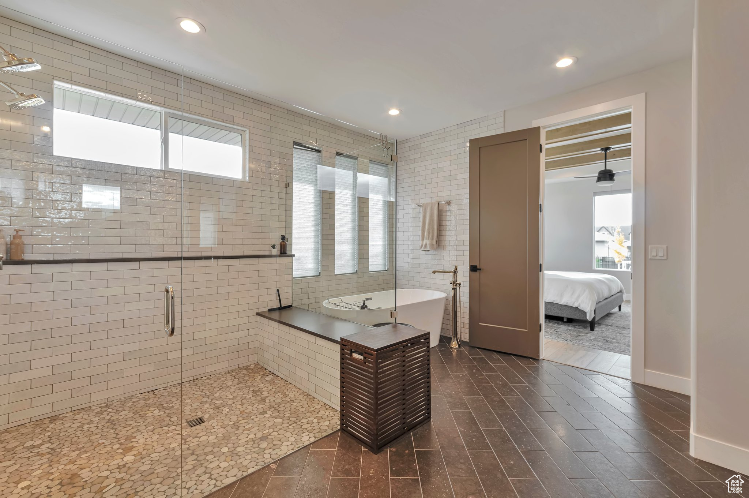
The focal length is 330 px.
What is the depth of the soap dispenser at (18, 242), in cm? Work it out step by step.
Endpoints: (17, 229), (16, 260)
Real size ≈ 14.6 cm
Apparent size = √((17 − 16)² + (260 − 229)²) = 31 px
Depth = focal length × real size / apparent size = 330 × 14.6 / 31 = 155.4 cm
